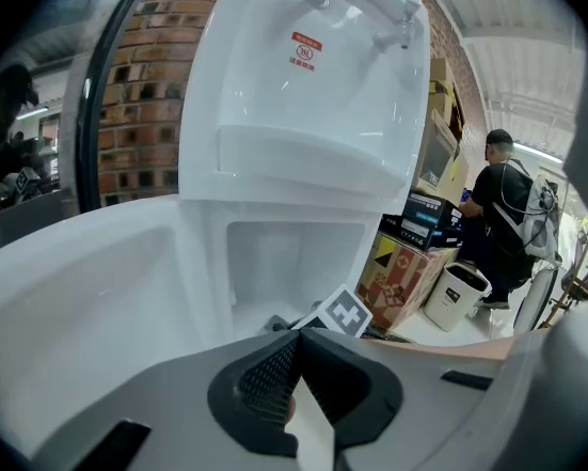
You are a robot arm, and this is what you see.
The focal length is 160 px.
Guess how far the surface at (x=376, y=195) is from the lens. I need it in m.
Looks like 0.178 m.
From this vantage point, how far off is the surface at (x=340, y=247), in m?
It's 0.317 m away.
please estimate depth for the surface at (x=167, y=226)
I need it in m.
The camera is 0.110 m from the surface at (x=167, y=226).
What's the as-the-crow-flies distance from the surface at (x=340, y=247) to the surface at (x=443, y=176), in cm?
Approximately 43.9 cm.
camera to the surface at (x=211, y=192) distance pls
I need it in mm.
Somewhere near 115 mm.
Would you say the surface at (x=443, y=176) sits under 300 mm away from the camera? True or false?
false
